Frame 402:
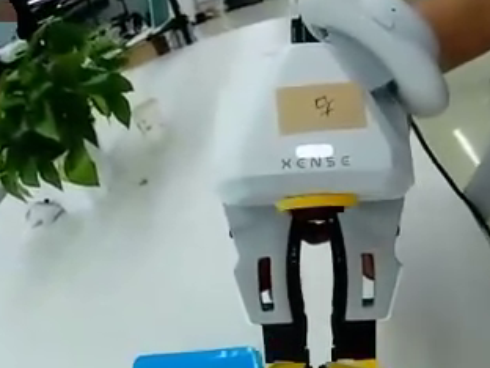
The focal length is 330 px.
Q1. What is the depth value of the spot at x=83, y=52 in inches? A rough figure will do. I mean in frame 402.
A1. Somewhere near 18 inches.

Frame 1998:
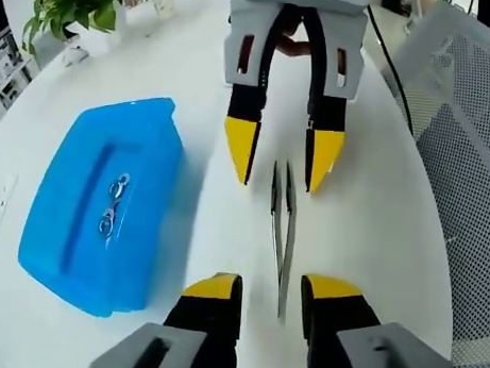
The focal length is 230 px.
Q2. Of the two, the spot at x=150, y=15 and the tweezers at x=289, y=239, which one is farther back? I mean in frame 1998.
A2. The spot at x=150, y=15 is further away.

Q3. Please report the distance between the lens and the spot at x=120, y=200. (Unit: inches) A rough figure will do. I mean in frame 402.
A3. The depth is 23 inches.

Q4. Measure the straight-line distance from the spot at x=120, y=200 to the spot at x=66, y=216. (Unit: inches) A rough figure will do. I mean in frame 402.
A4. 6 inches or so.

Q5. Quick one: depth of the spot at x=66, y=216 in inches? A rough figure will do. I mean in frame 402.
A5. It's 24 inches away.

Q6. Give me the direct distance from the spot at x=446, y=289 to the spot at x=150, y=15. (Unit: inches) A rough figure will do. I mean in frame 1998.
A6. Close to 38 inches.

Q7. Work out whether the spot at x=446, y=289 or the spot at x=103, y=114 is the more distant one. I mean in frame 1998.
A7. The spot at x=103, y=114 is farther.

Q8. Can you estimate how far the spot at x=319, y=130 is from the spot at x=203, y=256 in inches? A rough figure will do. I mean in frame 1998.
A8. About 5 inches.

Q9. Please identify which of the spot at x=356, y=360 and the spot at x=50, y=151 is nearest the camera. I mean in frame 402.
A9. I'd say the spot at x=356, y=360.

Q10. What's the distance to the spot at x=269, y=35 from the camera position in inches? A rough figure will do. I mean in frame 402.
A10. I'd estimate 47 inches.

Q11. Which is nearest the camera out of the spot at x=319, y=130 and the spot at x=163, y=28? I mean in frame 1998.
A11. The spot at x=319, y=130 is nearer.

